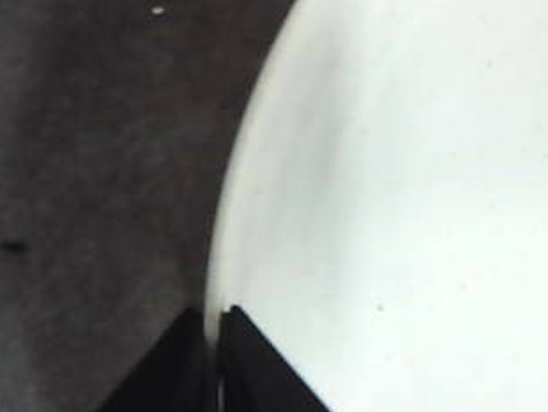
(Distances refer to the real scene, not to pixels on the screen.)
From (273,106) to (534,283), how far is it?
0.219ft

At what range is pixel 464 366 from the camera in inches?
6.37

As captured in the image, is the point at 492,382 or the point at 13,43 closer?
the point at 13,43

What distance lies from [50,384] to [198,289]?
31 millimetres

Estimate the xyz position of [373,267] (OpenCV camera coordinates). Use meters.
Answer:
(0.018, 0.011, 0.150)

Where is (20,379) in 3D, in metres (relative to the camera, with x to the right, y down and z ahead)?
(-0.045, 0.030, 0.142)

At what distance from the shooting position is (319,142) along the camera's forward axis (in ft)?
0.459

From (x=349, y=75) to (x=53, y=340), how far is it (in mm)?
70

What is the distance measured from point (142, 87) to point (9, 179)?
0.091 ft

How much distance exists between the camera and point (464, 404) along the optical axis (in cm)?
16.3

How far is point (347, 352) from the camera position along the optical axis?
14.9 centimetres

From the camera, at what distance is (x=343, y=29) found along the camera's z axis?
138mm

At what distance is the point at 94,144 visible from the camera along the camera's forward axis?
13.8cm

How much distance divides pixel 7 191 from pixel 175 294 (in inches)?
1.38

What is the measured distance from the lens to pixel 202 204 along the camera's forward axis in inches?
5.69

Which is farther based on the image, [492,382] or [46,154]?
[492,382]

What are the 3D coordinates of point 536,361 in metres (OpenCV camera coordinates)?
(0.052, 0.030, 0.167)

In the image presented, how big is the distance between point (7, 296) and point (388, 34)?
81mm

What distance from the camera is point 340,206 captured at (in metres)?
0.145

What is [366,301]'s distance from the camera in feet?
0.492
